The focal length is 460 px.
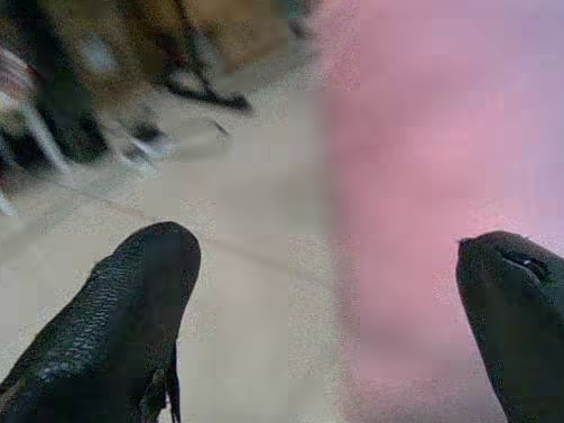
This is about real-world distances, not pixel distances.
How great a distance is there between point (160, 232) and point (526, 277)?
0.07m

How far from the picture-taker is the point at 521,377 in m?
0.08

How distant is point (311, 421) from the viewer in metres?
0.62

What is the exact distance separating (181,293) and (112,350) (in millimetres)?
30

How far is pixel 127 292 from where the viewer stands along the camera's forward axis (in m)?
0.07

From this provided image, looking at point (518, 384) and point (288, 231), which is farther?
point (288, 231)

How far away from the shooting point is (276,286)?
2.697 ft

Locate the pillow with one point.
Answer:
(467, 172)

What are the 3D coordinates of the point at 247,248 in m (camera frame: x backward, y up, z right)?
(-0.899, -0.072, -0.067)

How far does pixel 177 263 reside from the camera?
89 mm

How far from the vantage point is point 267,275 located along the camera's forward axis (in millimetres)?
842

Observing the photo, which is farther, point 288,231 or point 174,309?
point 288,231

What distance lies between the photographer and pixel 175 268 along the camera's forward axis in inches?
3.41

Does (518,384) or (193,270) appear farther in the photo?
(193,270)

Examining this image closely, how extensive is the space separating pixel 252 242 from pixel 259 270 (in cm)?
7.3

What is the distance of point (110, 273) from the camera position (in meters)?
0.07

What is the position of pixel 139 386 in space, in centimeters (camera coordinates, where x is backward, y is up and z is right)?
(-6.7, -2.6, -2.1)
